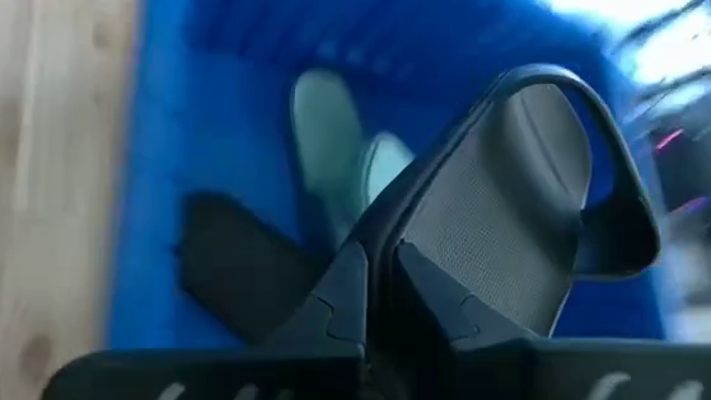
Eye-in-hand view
deeper of the strap at column 383, row 257 and pixel column 51, row 42: pixel column 51, row 42
pixel column 599, row 354 distance from lens: 37 mm
pixel column 101, row 31/pixel column 173, row 367 closer to camera: pixel column 173, row 367
pixel column 110, row 210 depth: 341 mm
pixel column 419, row 338 range from camera: 74 mm
